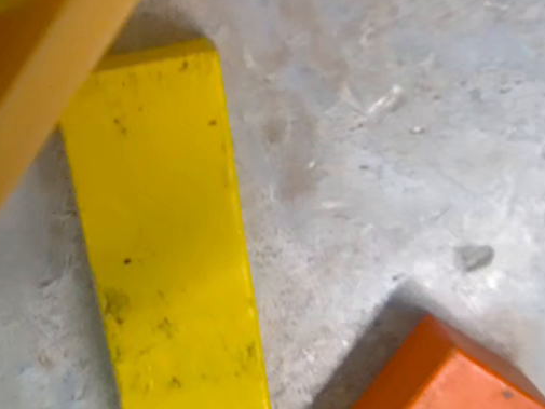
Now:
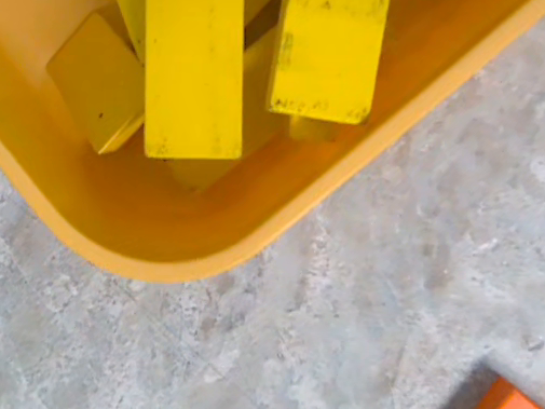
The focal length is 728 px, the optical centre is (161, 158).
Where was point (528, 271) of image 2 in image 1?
[460, 135]
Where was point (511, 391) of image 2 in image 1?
[441, 344]
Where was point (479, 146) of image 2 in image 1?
out of view
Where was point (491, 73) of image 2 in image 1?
out of view
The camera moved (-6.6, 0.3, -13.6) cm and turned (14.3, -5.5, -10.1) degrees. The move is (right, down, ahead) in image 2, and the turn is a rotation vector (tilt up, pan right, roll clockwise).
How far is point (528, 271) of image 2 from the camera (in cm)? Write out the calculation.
In image 1: (460, 135)
Lens distortion: small, but non-square pixels can throw off triangulation
Depth ~ 26.8 cm
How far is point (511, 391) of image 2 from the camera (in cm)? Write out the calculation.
In image 1: (441, 344)
Lens distortion: small, but non-square pixels can throw off triangulation
Depth ~ 25.7 cm
